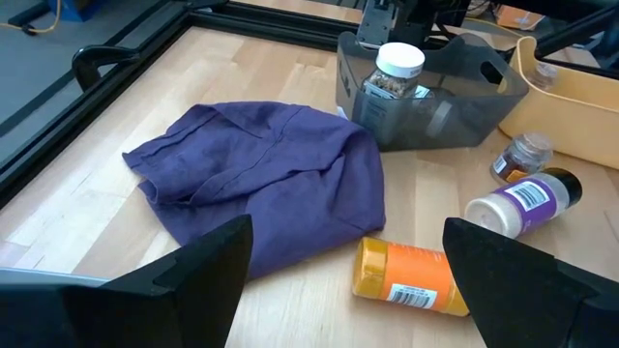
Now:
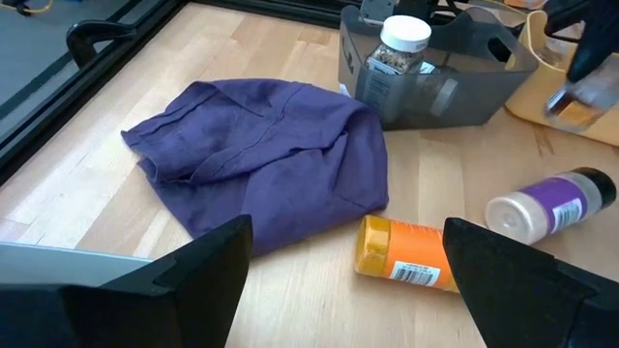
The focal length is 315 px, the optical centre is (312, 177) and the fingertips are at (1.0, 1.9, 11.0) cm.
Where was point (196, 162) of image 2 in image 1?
[196, 184]
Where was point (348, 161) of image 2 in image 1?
[346, 183]
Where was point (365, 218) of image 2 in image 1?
[362, 240]
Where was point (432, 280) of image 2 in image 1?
[429, 303]
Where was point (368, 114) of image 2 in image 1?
[365, 136]
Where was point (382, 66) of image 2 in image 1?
[378, 90]
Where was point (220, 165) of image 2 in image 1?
[219, 187]
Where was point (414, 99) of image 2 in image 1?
[409, 121]
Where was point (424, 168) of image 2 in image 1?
[420, 190]
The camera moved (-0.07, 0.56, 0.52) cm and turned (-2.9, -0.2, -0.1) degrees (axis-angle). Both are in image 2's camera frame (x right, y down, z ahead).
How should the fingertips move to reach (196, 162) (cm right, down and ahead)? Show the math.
Match in image 1: (196, 184)
Lens distortion: small
Without the rotation = (196, 184) rotated by (2.9, 0.2, 0.1) degrees = (197, 168)
Parallax in y = 168 - 162 = 6 px, too small to triangulate
Depth by eye ~ 28.9 cm
Right of the camera = (x - centre x) * depth / focal length = (196 - 312) * 28.9 / 315 = -10.6 cm
Down from the camera = (y - centre y) * depth / focal length = (162 - 177) * 28.9 / 315 = -1.4 cm
Offset = (right, down, depth) - fingertips = (-10.6, -1.4, 28.9) - (1.0, 1.9, 11.0) = (-11.6, -3.3, 17.9) cm
Would the fingertips close on that exact spot? no
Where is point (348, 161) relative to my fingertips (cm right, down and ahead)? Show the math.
Match in image 1: (346, 183)
Lens distortion: small
Without the rotation = (346, 183) rotated by (2.9, 0.2, 0.1) degrees = (347, 167)
Parallax in y = 167 - 161 = 6 px, too small to triangulate
Depth by eye ~ 30.7 cm
Right of the camera = (x - centre x) * depth / focal length = (348 - 312) * 30.7 / 315 = 3.5 cm
Down from the camera = (y - centre y) * depth / focal length = (161 - 177) * 30.7 / 315 = -1.6 cm
Offset = (right, down, depth) - fingertips = (3.5, -1.6, 30.7) - (1.0, 1.9, 11.0) = (2.5, -3.5, 19.7) cm
Would the fingertips close on that exact spot? no
